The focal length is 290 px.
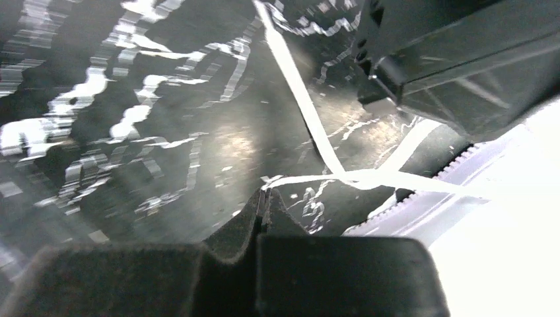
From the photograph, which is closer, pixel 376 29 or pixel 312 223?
pixel 376 29

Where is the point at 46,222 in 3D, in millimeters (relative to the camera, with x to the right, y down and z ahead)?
(-180, 47, 217)

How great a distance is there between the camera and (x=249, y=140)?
196 millimetres

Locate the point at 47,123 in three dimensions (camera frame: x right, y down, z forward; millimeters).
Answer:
(-163, -27, 198)

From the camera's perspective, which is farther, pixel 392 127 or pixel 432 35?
pixel 392 127

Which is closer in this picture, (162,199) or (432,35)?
(432,35)

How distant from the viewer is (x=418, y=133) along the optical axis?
0.626 ft

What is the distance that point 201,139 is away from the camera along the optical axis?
0.20 metres

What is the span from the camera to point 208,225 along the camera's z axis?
0.697ft

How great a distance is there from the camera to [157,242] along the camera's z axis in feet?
0.71

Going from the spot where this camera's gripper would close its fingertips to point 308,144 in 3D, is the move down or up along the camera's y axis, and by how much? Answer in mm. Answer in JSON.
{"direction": "up", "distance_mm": 29}

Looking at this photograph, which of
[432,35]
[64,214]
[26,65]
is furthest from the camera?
[64,214]

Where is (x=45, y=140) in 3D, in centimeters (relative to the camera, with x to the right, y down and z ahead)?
(-16.7, -1.5, 20.1)

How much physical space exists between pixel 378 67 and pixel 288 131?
123 millimetres

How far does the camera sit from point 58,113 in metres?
0.20

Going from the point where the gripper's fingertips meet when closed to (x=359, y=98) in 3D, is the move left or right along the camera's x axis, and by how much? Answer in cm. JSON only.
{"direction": "right", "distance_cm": 3.0}

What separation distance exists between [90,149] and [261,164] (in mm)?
122

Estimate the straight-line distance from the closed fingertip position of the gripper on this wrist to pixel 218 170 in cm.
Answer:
6.5

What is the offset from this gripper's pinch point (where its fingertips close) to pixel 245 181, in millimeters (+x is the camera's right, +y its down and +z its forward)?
(-17, -3, 54)

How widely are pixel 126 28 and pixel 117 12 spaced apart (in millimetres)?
10

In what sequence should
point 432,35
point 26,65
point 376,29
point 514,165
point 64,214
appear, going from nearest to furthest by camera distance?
point 432,35 < point 376,29 < point 514,165 < point 26,65 < point 64,214

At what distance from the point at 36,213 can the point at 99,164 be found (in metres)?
0.07

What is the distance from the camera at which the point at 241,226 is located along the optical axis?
0.301 ft

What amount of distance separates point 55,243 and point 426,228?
0.27m

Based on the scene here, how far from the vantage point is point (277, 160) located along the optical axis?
0.20m

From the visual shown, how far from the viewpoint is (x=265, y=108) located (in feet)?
0.62

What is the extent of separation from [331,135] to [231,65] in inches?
3.16
